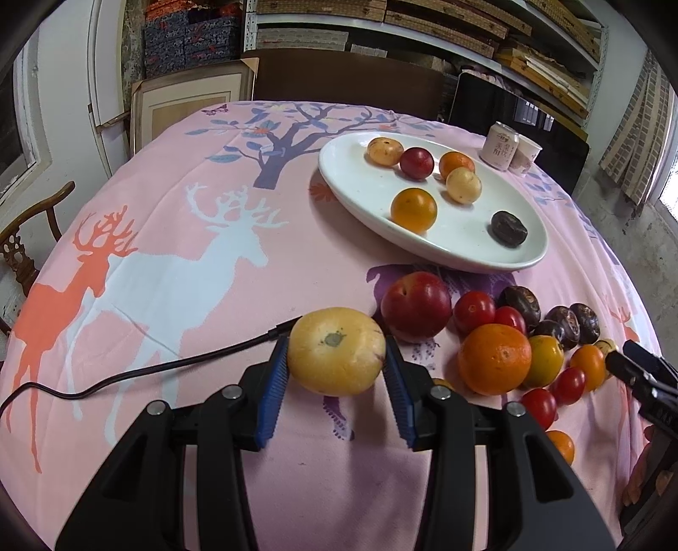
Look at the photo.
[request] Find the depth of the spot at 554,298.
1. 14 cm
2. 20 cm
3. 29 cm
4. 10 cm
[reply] 2
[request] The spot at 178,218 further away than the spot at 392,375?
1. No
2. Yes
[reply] 2
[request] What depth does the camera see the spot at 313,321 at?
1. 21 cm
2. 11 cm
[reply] 2
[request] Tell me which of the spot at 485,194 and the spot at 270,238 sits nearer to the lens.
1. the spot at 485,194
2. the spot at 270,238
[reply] 2
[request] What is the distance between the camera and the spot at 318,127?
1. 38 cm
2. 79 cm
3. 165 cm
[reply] 1
